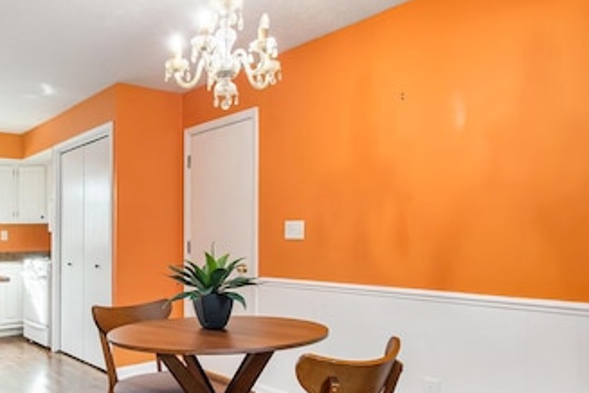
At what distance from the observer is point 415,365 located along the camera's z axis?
9.92ft

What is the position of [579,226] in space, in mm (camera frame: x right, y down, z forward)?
(1215, 135, 2555)

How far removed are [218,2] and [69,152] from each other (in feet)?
11.8

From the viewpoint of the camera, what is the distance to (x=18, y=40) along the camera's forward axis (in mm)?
3285

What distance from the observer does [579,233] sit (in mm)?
2555

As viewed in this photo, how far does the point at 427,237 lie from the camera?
9.92 ft

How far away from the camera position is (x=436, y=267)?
2982 millimetres

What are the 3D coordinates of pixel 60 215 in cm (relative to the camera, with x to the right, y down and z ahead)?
(-245, 20, 515)

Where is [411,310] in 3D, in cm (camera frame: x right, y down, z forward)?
(62, 64, 306)

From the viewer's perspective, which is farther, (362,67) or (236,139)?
(236,139)

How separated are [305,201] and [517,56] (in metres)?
1.49

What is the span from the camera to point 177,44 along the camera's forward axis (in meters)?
2.09

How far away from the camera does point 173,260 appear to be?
4.56m

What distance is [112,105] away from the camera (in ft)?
14.1

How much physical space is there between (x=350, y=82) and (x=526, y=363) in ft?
6.03

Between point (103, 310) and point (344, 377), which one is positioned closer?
point (344, 377)

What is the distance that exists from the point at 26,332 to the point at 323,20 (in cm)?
489

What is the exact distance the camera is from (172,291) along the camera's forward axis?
4.50m

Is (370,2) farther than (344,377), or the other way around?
(370,2)

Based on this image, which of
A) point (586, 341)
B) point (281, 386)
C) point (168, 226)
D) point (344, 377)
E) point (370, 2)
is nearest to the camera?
point (344, 377)

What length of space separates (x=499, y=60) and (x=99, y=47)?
246 centimetres

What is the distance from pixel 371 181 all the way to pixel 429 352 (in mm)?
1011

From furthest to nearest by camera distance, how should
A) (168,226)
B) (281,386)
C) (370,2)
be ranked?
(168,226) > (281,386) > (370,2)
